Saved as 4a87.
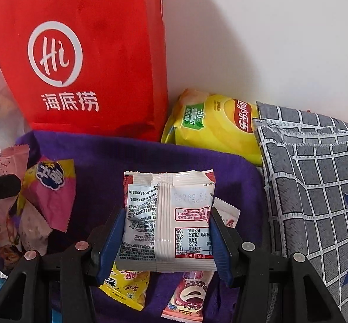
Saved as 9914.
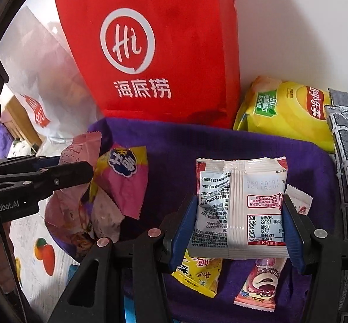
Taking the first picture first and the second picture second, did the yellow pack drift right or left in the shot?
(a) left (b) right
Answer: (b)
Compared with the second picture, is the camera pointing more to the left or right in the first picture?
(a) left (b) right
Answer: (b)
